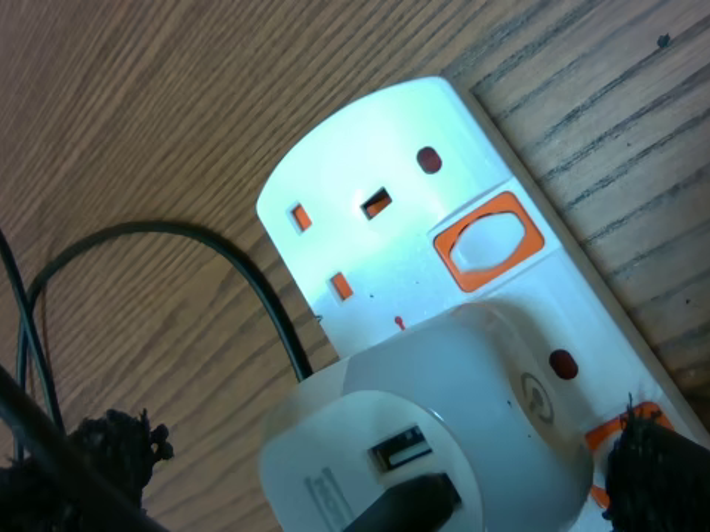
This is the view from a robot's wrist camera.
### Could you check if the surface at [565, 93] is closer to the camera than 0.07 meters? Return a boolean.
false

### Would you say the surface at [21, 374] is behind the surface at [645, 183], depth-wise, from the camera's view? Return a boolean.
true

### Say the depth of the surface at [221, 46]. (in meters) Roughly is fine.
0.18 meters

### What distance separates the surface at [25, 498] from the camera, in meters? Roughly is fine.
0.07 meters

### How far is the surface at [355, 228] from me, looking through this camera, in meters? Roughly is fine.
0.12 meters

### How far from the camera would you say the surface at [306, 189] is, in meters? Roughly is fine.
0.13 meters

